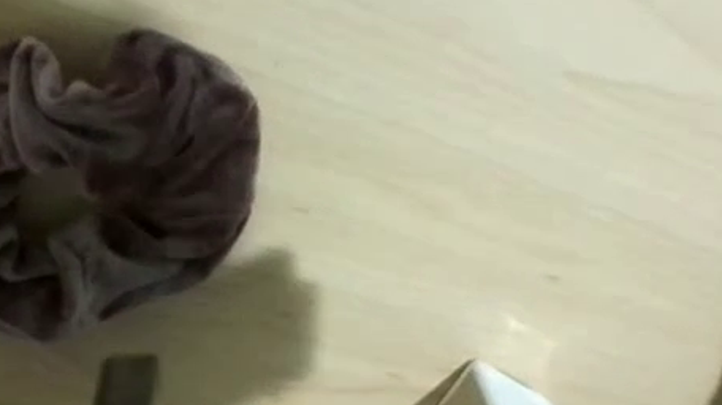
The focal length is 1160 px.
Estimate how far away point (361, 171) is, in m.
0.33
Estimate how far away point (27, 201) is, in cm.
32.7
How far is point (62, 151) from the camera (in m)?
0.29
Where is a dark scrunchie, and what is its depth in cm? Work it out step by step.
Pixel: (84, 171)
Edges: (76, 334), (90, 75)
Size in the image = sqrt((90 - 76)^2 + (334 - 75)^2) = 259 px
True size ≈ 7.0 cm
Depth = focal length * true size / size in the image = 1160 * 7.0 / 259 = 31.4 cm
